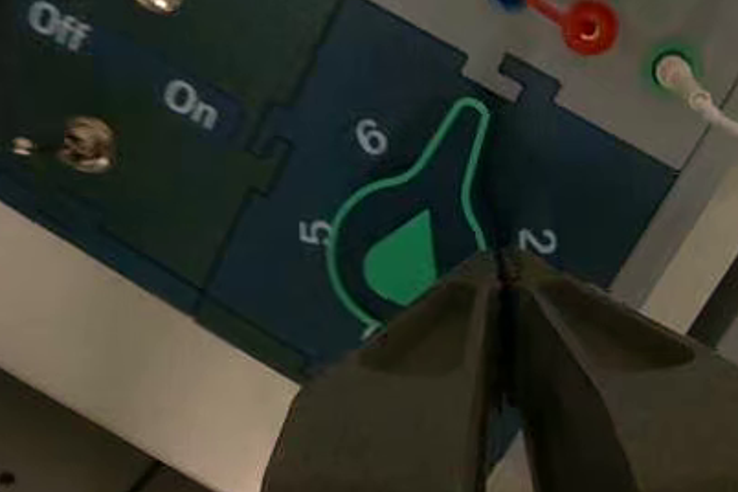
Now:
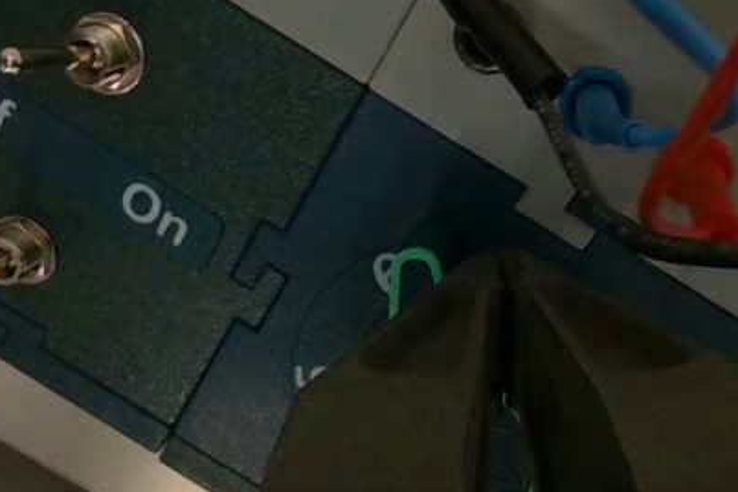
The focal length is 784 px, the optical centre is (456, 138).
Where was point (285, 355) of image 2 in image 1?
[292, 215]
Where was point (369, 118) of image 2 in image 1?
[349, 12]
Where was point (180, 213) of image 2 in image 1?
[210, 102]
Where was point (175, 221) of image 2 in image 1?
[206, 108]
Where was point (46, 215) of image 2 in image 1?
[109, 113]
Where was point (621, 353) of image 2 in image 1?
on the gripper
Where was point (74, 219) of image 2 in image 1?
[129, 115]
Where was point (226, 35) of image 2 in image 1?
out of view
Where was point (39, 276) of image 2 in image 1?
[101, 164]
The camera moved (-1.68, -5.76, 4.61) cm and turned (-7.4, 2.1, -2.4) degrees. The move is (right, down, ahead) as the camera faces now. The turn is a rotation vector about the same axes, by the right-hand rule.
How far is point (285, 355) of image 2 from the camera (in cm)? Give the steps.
Match in image 1: (292, 215)
Lens distortion: small
Without the rotation = (292, 215) rotated by (7.4, -2.1, 2.4) degrees = (261, 106)
Shift in y = 106 - 355 = -249 px
Pixels from centre = 106 - 138 = -32 px
Depth = (focal length * move down - pixels from centre * move ahead) / shift = (784 * (-5.76) - (-32) * 4.61) / (-249) = (-4515.84 - (-147.52)) / (-249) = -4368.32 / (-249) = 17.5 cm
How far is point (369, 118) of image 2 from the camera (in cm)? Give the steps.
Match in image 1: (349, 12)
Lens distortion: small
Without the rotation = (349, 12) rotated by (7.4, -2.1, 2.4) degrees = (324, -101)
Shift in y = -101 - 118 = -219 px
Pixels from centre = -101 - 138 = -239 px
Depth = (focal length * move down - pixels from centre * move ahead) / shift = (784 * (-5.76) - (-239) * 4.61) / (-219) = (-4515.84 - (-1101.79)) / (-219) = -3414.05 / (-219) = 15.6 cm
